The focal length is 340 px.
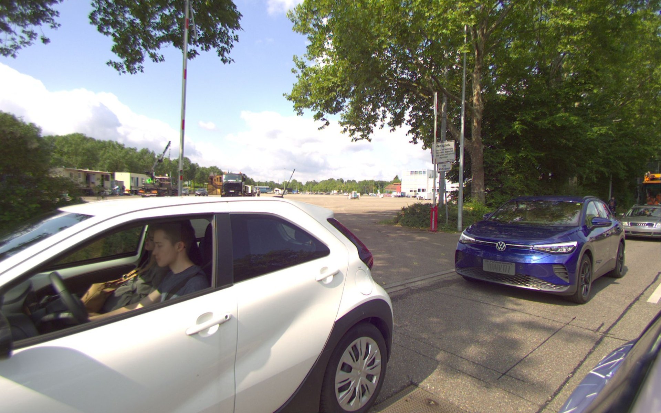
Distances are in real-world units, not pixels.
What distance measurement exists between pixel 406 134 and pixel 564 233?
17.3 metres

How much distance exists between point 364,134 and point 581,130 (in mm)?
11427

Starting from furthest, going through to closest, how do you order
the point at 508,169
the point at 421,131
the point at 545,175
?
the point at 421,131, the point at 545,175, the point at 508,169

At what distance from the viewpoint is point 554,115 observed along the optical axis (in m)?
16.5

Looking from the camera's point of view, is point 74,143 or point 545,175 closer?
point 545,175

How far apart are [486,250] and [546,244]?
0.81m

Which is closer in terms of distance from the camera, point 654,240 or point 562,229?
point 562,229

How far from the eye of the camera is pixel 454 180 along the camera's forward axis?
21.0 meters

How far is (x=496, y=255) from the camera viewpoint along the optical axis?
526 cm

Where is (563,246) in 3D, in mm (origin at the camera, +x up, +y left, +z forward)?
(-616, -3467, 4984)

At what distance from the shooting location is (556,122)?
19.0 m

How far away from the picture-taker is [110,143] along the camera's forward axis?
63.4 meters

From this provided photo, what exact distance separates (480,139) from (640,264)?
11.4 m

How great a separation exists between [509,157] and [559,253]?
1458cm

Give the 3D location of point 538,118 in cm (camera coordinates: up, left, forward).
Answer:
(415, -1088, 1748)

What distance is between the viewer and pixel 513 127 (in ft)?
56.5

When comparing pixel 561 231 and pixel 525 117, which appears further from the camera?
pixel 525 117

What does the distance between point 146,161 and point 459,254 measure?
78.8m

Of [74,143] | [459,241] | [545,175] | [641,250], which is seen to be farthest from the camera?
[74,143]

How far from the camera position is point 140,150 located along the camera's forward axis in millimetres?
74483

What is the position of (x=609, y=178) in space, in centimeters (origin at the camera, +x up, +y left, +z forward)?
(217, -2613, 3148)

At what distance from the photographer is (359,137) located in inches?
848

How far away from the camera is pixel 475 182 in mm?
17180
